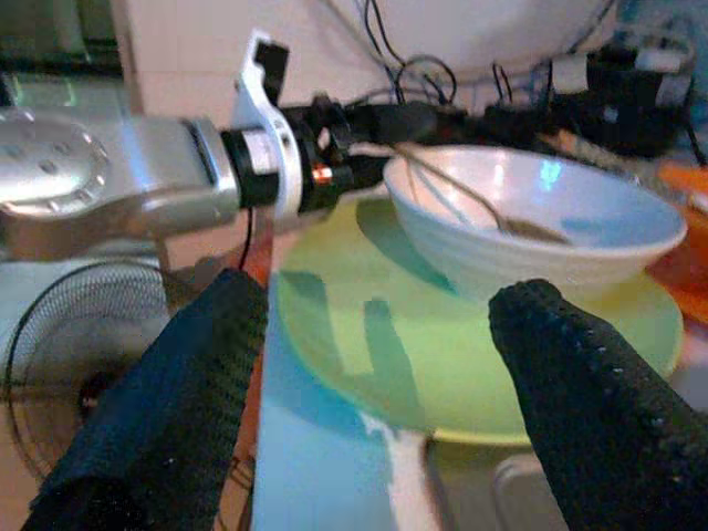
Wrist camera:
[request] Is the spot at pixel (231,281) less than 20 cm from the camera? Answer yes or no.
[reply] yes
[request] Find a green plate. Give the pixel, then the depth in centimetres.
[reply] (443,358), 21.5 cm
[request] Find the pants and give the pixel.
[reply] not found
[request] How far would I have to move to get from the spot at pixel (669,60) to the spot at pixel (345,346) in a straight line?
[reply] 58.0 cm
